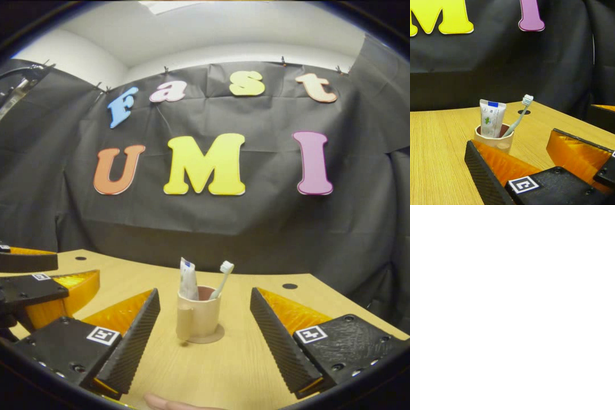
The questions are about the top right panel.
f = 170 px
(1) What distance separates the wooden desk at (415, 136) from the camera? Tell me briefly.
Solution: 38.1 cm or so.
(2) How far does the camera sit from the toothpaste tube at (491, 118)? Tell me briefly.
Solution: 32.9 cm.
(3) Estimate depth: pixel (445, 177). Tell me briefly.
Solution: That's 27.4 cm.
(4) For the log: distance between the wooden desk at (415, 136) and pixel (418, 193)? Tell me briefly.
Solution: Around 21.3 cm.
(5) Find how much deeper pixel (520, 155) is than pixel (418, 193) in this image. Tell me briefly.
Solution: Depth difference is 16.8 cm.
(6) Calculate the distance from pixel (520, 155) to the toothpaste tube at (491, 118). Tell me briefly.
Solution: The distance is about 13.4 cm.
